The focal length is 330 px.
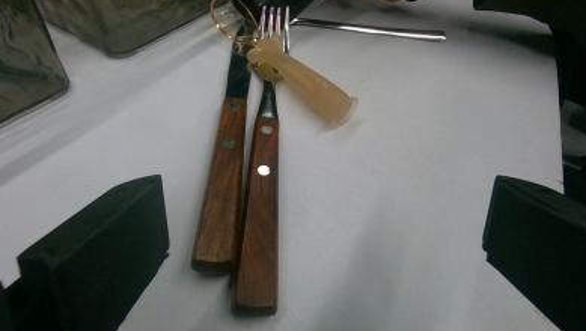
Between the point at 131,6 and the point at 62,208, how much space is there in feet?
0.41

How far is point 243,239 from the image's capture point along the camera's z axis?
127 millimetres

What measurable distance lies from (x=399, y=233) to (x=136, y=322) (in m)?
0.11

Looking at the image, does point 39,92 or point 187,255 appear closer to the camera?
point 187,255

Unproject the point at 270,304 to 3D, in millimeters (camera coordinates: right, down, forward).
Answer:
(-8, 49, 114)

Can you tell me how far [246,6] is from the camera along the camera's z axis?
9.81 inches

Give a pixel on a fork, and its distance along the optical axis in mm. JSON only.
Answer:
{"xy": [274, 20], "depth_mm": 233}

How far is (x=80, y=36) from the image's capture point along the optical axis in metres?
0.20

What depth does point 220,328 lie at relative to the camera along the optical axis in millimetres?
116

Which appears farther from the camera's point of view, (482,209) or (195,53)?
(195,53)

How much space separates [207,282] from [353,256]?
0.06m

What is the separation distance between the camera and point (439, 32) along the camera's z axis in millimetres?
293

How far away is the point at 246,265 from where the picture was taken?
121mm

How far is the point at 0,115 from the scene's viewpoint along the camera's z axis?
15.4 cm

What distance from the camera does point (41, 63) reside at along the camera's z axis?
0.524 feet

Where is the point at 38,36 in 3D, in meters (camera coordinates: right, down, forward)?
(-0.120, -0.061, 0.153)

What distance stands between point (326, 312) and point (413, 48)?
0.23 m

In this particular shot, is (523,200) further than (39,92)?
No
